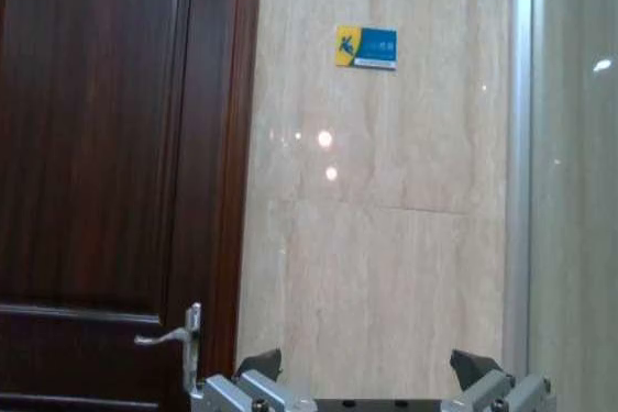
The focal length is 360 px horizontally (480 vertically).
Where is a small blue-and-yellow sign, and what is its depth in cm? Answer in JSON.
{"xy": [361, 46], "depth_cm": 71.5}
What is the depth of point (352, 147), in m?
0.70
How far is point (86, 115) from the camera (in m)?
0.79
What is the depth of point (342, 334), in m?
0.67
